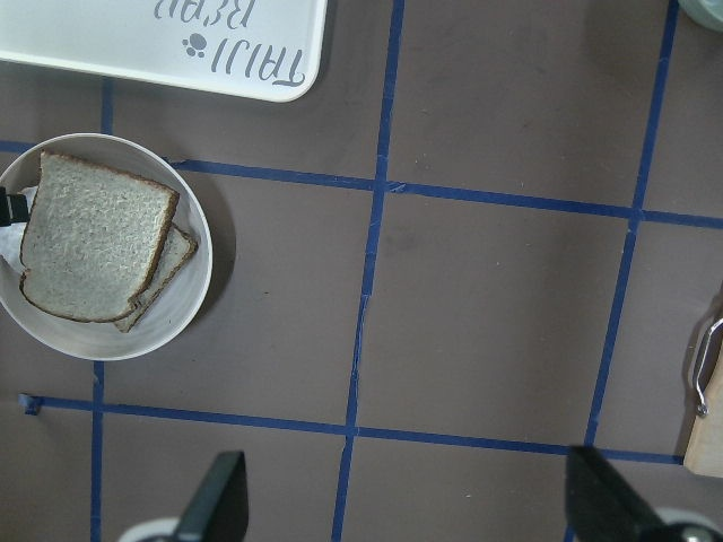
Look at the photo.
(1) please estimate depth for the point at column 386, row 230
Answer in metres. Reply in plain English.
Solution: Seen from the camera, the point at column 386, row 230 lies at a depth of 0.482 m.
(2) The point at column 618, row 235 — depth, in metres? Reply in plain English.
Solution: From where the picture was taken, the point at column 618, row 235 is about 0.486 m away.
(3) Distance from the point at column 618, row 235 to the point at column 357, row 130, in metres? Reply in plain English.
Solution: The segment joining the point at column 357, row 130 and the point at column 618, row 235 has a length of 0.259 m.
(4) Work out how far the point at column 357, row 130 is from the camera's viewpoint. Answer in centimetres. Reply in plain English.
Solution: The camera is separated from the point at column 357, row 130 by 46.5 cm.
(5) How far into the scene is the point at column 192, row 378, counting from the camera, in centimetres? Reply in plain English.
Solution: From where the picture was taken, the point at column 192, row 378 is about 50.4 cm away.
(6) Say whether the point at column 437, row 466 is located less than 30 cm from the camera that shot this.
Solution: no
